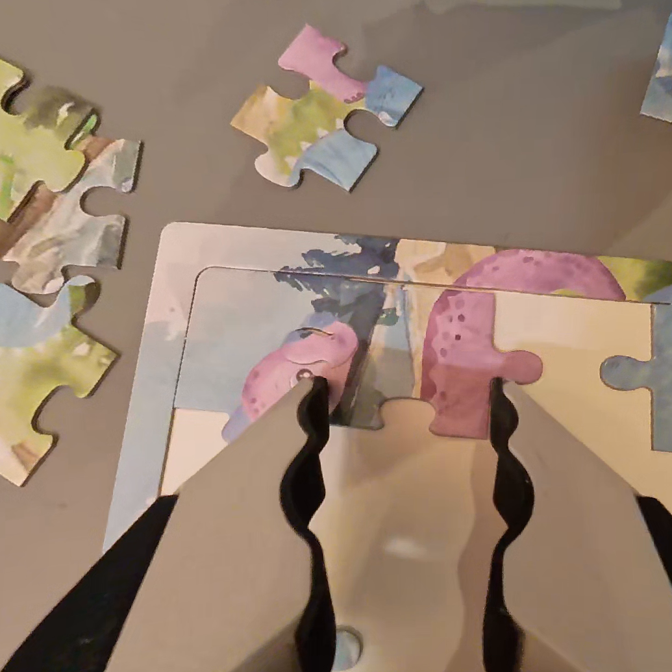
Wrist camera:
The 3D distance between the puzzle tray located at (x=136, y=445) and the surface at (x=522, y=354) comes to 11.8 cm.
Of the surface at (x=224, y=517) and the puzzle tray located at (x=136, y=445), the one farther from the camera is the puzzle tray located at (x=136, y=445).
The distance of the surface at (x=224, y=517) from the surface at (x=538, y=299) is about 11.5 cm.
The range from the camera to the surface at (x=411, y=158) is 18.4 cm.
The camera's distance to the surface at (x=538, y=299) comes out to 15.8 cm.
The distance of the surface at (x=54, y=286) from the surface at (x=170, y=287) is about 3.6 cm.
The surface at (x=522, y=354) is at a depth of 15.3 cm.
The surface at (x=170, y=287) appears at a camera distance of 17.8 cm.
